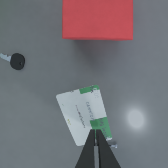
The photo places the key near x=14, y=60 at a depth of 15cm.
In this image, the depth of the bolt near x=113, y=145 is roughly 18cm.
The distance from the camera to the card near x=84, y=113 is 17cm.
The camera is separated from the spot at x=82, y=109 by 17cm.
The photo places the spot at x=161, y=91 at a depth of 15cm.
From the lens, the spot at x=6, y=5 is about 13cm away.
